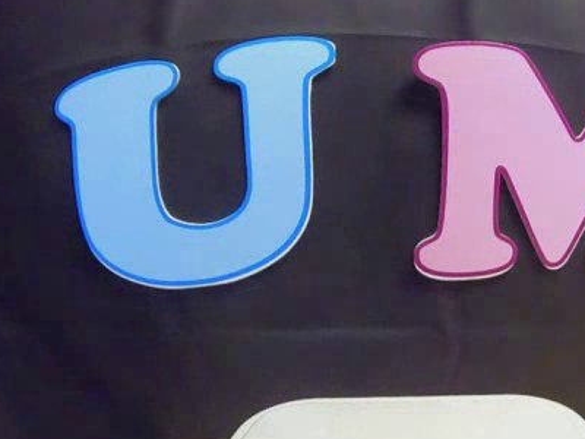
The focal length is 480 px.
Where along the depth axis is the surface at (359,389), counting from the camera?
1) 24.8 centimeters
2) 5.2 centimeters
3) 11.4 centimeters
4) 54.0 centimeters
4)
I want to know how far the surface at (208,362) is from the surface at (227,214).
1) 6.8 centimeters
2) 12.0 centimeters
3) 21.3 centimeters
3)
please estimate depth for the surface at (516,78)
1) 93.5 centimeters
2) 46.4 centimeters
2)
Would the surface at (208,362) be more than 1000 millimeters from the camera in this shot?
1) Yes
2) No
2)
